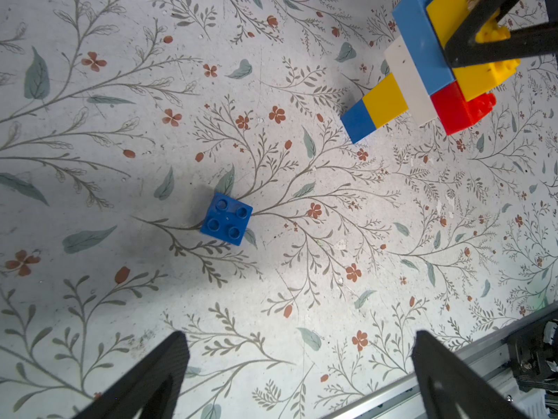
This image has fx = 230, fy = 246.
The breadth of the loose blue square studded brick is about 32 mm.
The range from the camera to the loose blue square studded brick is 182 mm.
